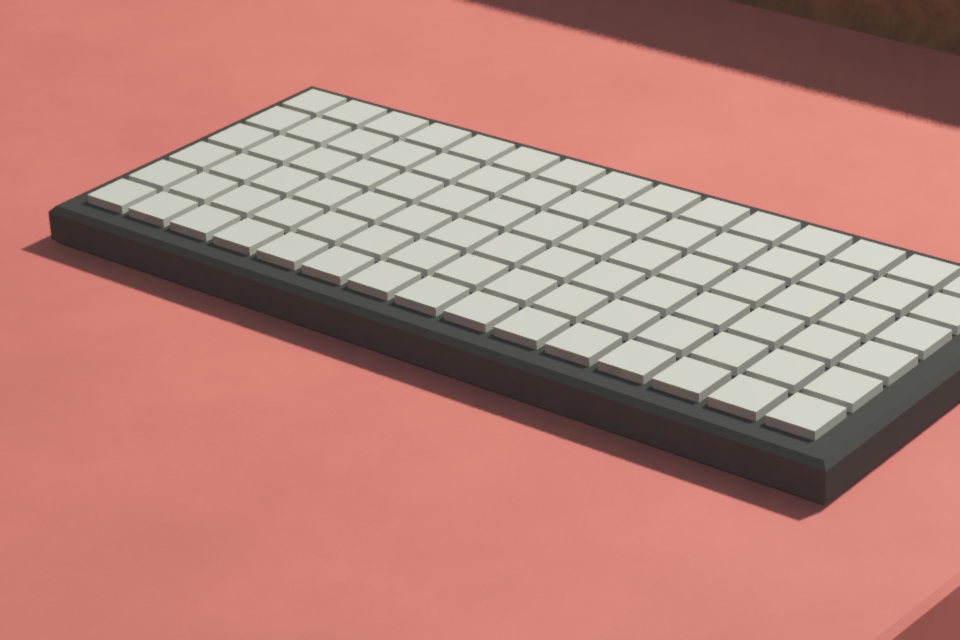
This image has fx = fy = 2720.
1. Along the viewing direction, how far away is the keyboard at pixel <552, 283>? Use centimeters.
Depth: 82.0 cm.
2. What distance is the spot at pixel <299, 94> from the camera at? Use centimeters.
Depth: 97.4 cm.
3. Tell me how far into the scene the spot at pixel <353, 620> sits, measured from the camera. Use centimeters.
It's roughly 68.9 cm from the lens.
